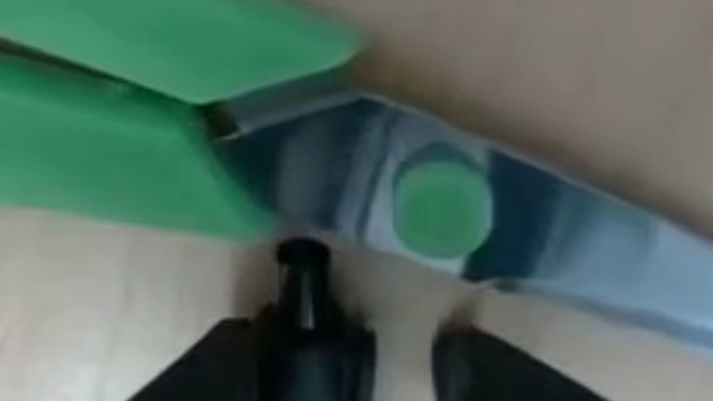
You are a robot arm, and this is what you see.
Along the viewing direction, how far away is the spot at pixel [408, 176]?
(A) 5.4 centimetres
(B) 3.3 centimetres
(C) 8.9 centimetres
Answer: (C) 8.9 centimetres
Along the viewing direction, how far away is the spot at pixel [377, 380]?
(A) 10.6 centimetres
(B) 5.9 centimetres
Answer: (A) 10.6 centimetres
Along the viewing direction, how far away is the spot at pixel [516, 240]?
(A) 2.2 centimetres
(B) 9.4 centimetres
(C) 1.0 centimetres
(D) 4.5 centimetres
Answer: (B) 9.4 centimetres
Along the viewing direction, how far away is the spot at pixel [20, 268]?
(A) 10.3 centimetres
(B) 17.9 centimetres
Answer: (A) 10.3 centimetres
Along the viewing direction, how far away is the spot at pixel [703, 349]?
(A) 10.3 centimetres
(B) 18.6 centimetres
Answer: (A) 10.3 centimetres
